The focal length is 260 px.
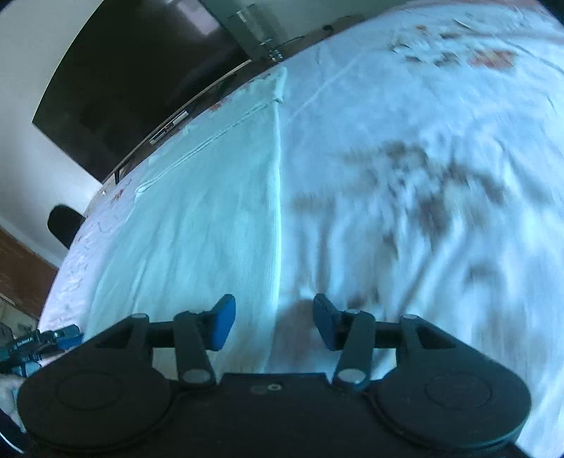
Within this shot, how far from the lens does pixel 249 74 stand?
0.939 m

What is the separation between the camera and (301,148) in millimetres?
272

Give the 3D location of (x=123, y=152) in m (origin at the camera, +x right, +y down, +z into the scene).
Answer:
(-0.854, -0.492, 1.222)

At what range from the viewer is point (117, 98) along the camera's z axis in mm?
955

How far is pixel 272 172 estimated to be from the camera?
26.7cm

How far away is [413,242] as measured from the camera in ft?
0.487

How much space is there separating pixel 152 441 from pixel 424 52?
0.436 m

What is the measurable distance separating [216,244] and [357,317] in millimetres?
185

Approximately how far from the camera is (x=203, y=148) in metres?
0.431

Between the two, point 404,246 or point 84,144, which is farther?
point 84,144

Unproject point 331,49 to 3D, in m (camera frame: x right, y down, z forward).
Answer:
(0.110, -0.385, 0.420)

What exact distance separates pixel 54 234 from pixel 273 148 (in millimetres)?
2921

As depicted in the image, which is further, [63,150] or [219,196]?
[63,150]

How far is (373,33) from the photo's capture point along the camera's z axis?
0.370 metres

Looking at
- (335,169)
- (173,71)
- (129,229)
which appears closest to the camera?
(335,169)

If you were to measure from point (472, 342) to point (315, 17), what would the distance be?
1.332m

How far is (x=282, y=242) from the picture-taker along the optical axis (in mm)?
210

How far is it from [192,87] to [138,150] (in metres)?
0.547

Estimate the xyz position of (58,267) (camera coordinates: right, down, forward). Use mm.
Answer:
(-2937, 365, 2609)

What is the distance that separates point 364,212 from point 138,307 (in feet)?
0.868

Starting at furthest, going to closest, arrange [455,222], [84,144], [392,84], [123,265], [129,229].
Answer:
[84,144], [129,229], [123,265], [392,84], [455,222]

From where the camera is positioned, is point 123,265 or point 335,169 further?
point 123,265

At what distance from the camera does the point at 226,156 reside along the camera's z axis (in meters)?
0.355
